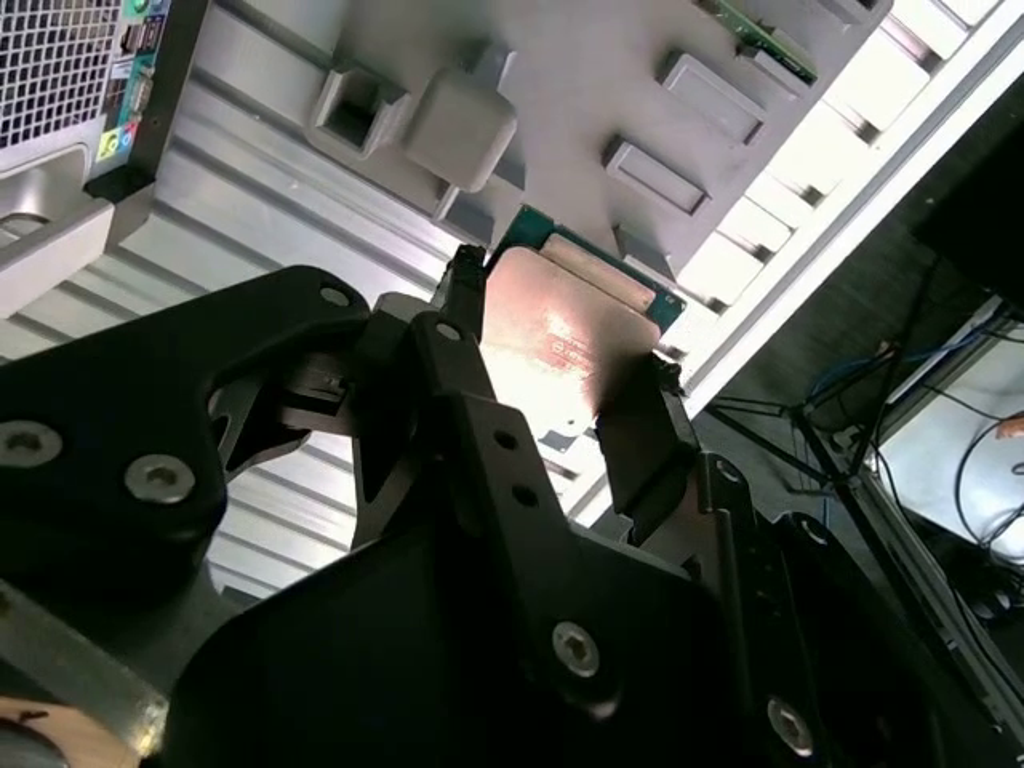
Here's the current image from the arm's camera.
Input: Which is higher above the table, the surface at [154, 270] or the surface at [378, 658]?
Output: surface at [378, 658]
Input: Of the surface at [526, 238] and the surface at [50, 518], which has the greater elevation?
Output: surface at [50, 518]
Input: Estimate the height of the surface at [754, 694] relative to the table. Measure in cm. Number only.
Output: 31.1
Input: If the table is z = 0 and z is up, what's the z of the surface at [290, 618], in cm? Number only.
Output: 31.3
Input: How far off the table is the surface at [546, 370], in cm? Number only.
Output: 22.2
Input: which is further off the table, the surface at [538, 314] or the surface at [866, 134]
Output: surface at [538, 314]
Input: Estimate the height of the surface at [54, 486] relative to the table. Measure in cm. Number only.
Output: 30.8
